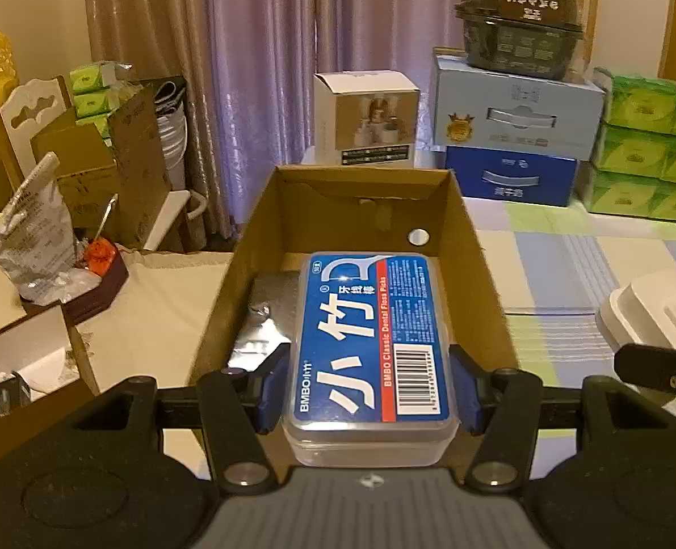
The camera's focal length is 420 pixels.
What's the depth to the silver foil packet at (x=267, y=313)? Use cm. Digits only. 35.5
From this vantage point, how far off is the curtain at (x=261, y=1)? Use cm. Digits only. 134.1
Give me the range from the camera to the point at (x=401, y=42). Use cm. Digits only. 140.8
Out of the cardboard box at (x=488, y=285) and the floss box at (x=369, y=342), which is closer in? floss box
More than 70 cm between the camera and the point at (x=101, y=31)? yes
